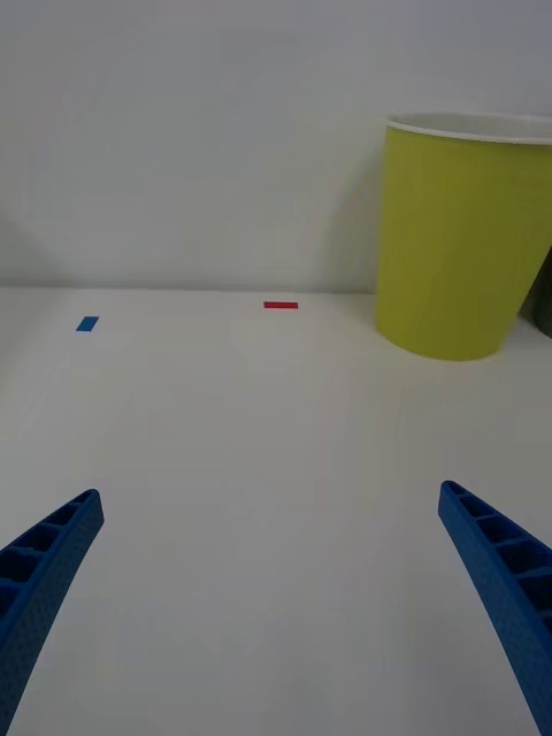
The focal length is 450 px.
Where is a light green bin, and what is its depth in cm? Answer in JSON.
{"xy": [461, 243], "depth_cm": 42.8}
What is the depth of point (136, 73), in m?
0.500
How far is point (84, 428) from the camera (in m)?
0.396
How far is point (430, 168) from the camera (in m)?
0.403
